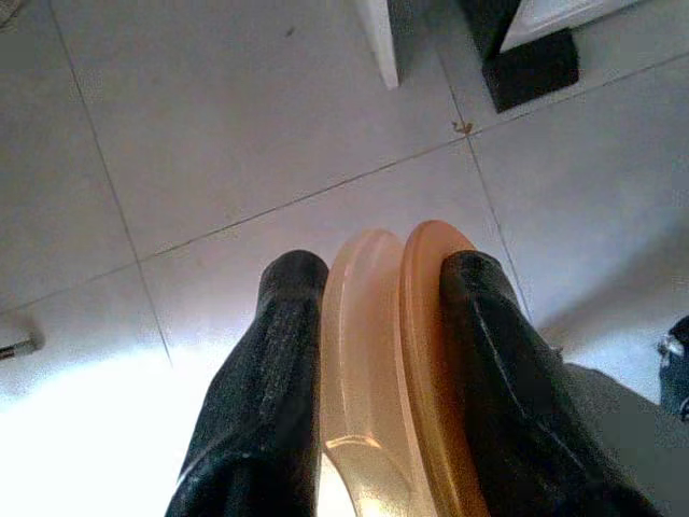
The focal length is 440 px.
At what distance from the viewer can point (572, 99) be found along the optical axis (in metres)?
0.556

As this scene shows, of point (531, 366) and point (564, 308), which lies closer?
point (531, 366)

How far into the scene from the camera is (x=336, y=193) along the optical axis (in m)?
0.616

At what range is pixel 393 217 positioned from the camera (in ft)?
1.970

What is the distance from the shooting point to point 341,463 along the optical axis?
0.075 m

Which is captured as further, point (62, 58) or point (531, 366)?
point (62, 58)

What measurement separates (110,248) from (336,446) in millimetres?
754

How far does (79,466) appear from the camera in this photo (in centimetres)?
76.0

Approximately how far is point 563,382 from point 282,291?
0.157ft

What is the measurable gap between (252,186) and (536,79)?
410mm

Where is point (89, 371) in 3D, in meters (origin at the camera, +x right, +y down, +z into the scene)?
(-0.442, 0.195, 0.746)

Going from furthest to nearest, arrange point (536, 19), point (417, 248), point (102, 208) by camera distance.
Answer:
point (102, 208), point (536, 19), point (417, 248)

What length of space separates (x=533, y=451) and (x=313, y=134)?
1.982ft

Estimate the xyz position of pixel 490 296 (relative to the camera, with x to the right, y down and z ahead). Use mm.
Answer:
(25, 7, 78)

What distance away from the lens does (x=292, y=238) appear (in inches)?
24.91

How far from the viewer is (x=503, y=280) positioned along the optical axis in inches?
3.43

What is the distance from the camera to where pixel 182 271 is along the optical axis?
68.3 centimetres

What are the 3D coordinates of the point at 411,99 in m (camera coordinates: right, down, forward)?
(0.086, -0.213, 0.591)

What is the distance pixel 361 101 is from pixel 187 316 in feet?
1.372

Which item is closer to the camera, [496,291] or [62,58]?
[496,291]

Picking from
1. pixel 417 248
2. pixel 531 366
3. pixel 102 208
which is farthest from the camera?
pixel 102 208

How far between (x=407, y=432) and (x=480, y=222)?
0.540 meters

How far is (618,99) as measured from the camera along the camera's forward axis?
546 millimetres
